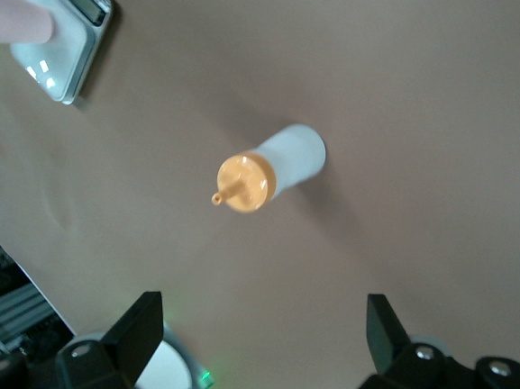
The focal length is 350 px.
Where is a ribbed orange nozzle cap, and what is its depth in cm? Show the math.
Location: (245, 179)
Opposite edges: (217, 175), (275, 189)
Span in pixels = sqrt((275 - 217)^2 + (189 - 175)^2) = 60 px
Physical span: about 5.7 cm
Depth = focal length * physical span / span in pixels = 350 * 5.7 / 60 = 33.2 cm
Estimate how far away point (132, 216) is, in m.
0.621
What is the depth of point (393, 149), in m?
0.414
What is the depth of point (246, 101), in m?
0.478
